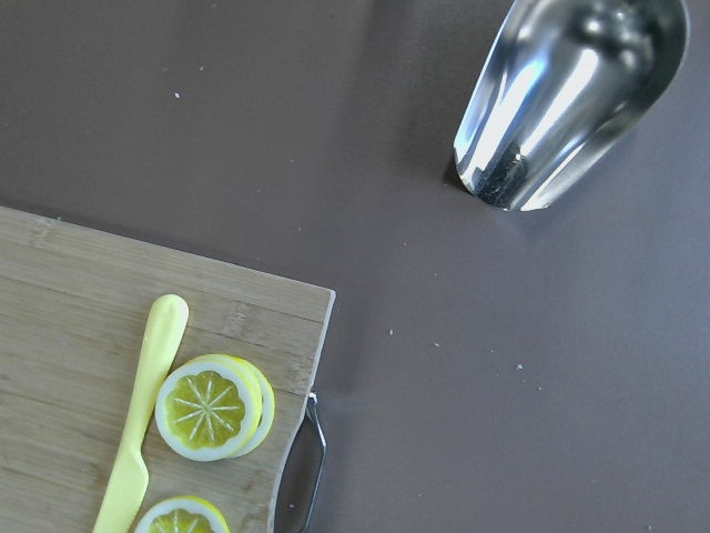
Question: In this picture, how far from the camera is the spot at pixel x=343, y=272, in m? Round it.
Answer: 0.32 m

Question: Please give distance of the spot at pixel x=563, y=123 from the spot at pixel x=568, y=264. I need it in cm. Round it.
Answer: 8 cm

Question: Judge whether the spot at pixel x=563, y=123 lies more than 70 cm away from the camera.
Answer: no

